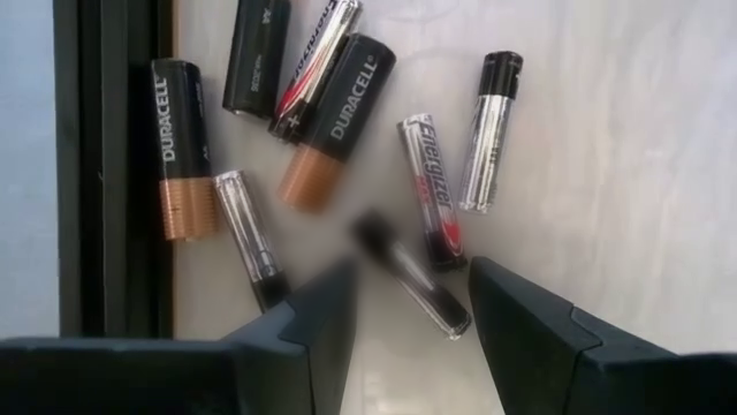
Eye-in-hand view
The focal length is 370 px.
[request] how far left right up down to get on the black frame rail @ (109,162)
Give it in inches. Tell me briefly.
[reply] You'd go 3.2 in to the left and 1.3 in up.
